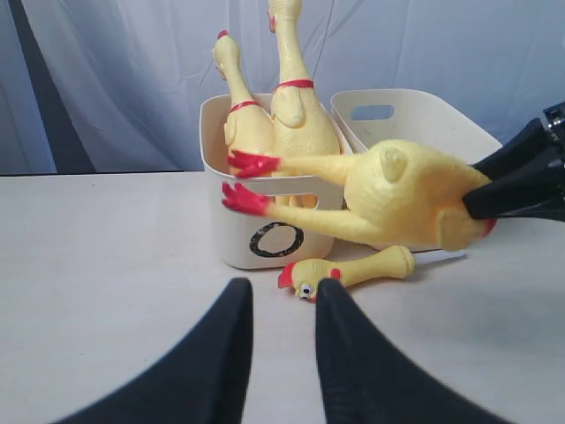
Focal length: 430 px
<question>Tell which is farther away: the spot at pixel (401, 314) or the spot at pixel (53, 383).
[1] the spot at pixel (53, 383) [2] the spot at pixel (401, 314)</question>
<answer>[2] the spot at pixel (401, 314)</answer>
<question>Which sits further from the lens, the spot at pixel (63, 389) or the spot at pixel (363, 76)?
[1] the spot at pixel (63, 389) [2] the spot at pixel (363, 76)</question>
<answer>[2] the spot at pixel (363, 76)</answer>
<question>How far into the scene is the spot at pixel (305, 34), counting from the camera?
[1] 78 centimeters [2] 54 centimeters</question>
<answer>[1] 78 centimeters</answer>
